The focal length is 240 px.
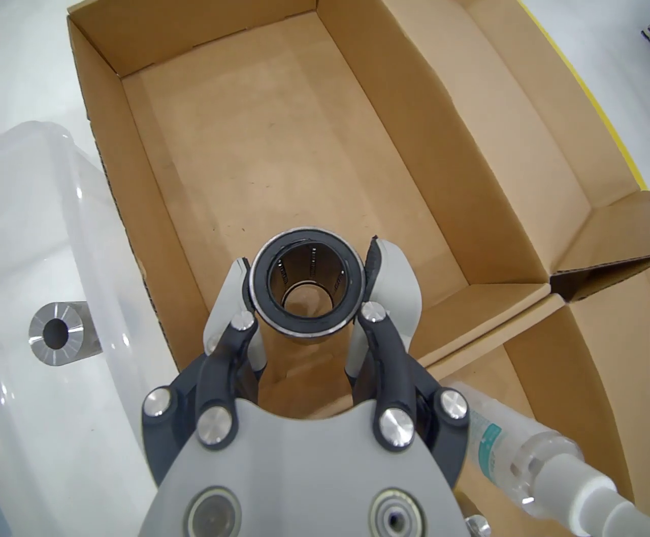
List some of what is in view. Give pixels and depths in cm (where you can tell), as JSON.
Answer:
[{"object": "bottle", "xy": [498, 441], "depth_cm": 10.9}, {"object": "bearing", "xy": [304, 326], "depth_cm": 10.3}, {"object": "clear tray", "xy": [46, 202]}, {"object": "metal cylinder", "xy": [60, 334], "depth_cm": 13.7}, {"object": "cardboard box", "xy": [283, 151], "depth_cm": 20.6}]

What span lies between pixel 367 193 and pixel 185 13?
8.33 inches

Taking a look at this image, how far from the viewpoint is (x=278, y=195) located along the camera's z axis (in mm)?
201

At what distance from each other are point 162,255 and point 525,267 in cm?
23.3

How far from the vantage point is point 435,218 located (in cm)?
20.2

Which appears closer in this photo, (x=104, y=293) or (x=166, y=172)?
(x=104, y=293)

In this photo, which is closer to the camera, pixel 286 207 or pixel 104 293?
pixel 104 293

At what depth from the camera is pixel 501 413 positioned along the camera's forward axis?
0.395 ft

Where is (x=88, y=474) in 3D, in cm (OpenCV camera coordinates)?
(-17.5, 16.9, 16.6)

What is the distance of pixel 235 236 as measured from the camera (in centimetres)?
19.5

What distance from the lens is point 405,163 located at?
0.683ft

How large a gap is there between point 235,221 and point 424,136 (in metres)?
0.161

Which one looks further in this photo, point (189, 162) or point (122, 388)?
point (189, 162)

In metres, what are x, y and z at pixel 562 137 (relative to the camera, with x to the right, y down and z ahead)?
(0.271, -0.130, 0.240)

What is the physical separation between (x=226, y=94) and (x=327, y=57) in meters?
0.101

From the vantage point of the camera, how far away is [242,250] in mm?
193

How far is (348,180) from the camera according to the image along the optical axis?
0.205 metres

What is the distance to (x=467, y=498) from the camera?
0.169m
